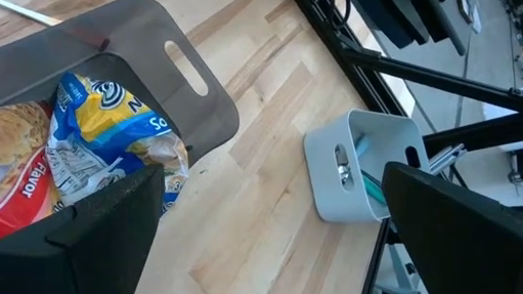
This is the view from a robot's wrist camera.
Operator: How much farther forward along the approach axis is the yellow-and-blue snack bag at 111,136 than the fingertips?
Robot: 7.7 cm
Operator: How far sideways must you move the gripper to be aligned with the yellow-and-blue snack bag at 111,136?
Robot: 8.6 cm to the left
